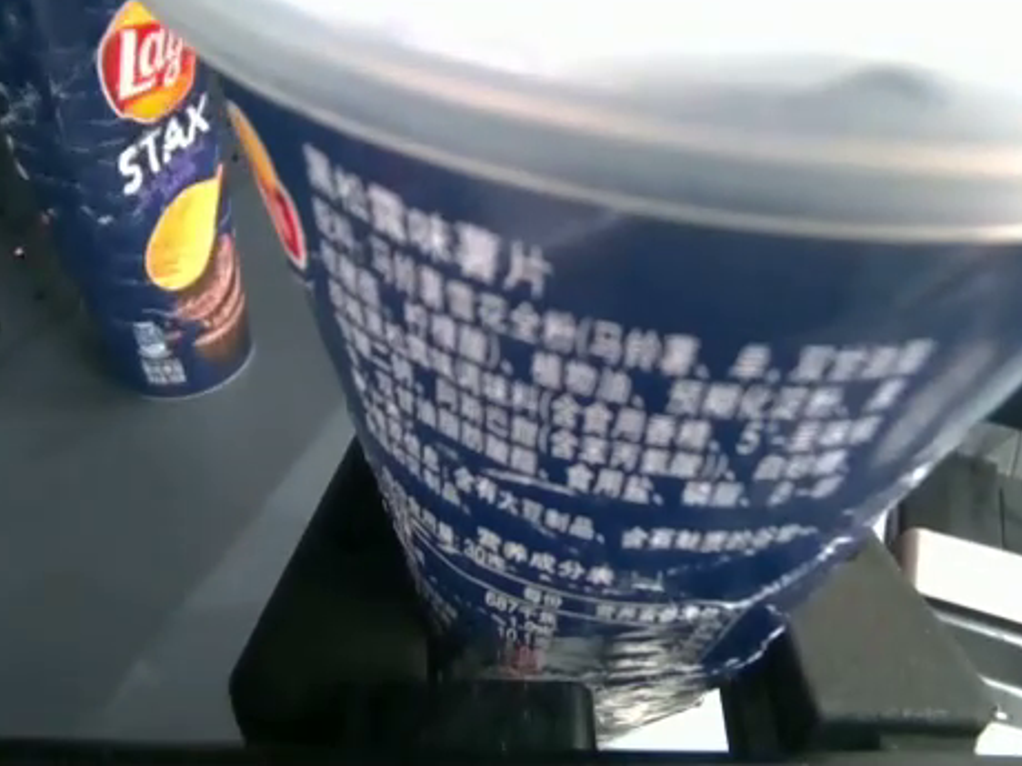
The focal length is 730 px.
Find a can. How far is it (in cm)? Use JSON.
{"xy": [109, 112], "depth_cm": 23.1}
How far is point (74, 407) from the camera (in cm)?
32.2
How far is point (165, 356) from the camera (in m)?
0.313
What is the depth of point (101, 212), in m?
0.256
